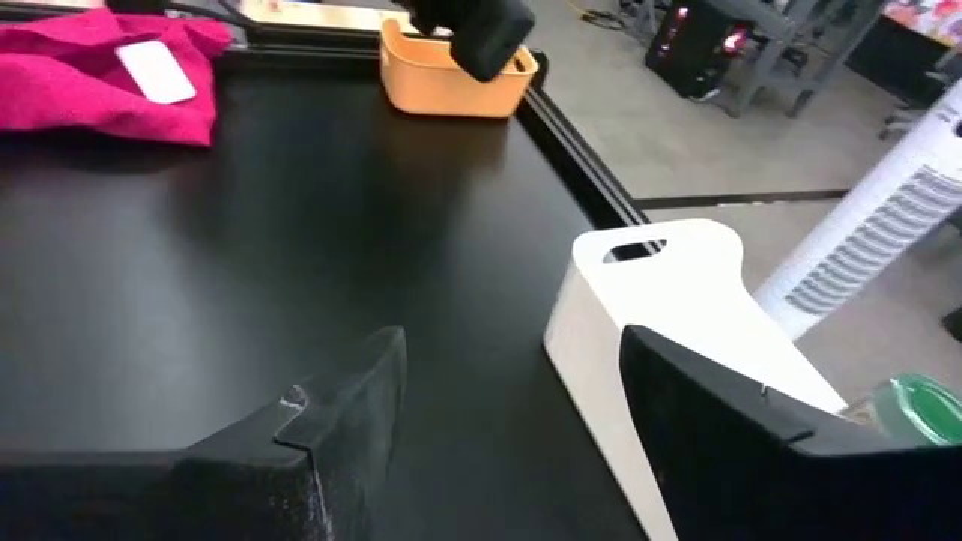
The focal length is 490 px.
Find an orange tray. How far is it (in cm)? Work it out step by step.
Pixel: (432, 89)
Opposite edges: (382, 62), (523, 91)
Size in the image = √((523 − 382)² + (91 − 62)²) = 144 px
Real size ≈ 14.5 cm
Distance from the camera = focal length × real size / size in the image = 490 × 14.5 / 144 = 49.3 cm
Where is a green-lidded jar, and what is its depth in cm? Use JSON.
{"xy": [910, 408], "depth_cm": 21.9}
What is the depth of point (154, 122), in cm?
36.4
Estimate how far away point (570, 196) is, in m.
0.469
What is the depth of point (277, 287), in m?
0.317
